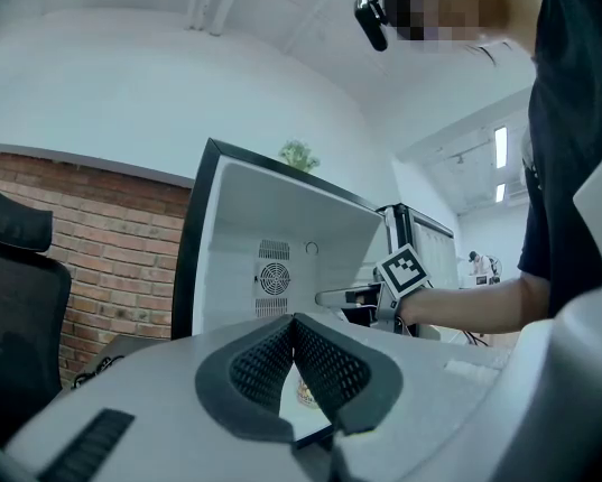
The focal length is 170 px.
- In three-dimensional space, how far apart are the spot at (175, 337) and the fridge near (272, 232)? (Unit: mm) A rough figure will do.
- 339 millimeters
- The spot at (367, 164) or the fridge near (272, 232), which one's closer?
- the fridge near (272, 232)
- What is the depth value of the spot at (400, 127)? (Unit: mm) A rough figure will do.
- 1277 millimeters
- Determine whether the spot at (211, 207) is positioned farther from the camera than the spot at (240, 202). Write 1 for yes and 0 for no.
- 0
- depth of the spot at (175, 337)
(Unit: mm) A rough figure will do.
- 137 millimeters
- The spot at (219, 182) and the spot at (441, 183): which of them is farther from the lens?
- the spot at (441, 183)
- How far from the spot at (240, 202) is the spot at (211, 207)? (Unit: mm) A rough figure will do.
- 118 millimeters
